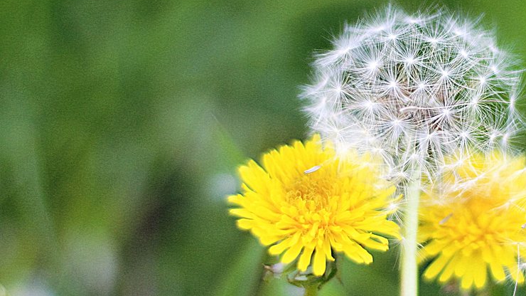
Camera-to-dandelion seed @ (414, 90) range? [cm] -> 25.0 centimeters
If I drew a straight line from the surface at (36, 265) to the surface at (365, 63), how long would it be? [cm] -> 13.1 centimeters
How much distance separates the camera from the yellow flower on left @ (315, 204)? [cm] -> 22.9 centimeters
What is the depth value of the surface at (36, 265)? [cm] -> 33.2 centimeters
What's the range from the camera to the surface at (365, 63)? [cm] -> 26.3 centimeters
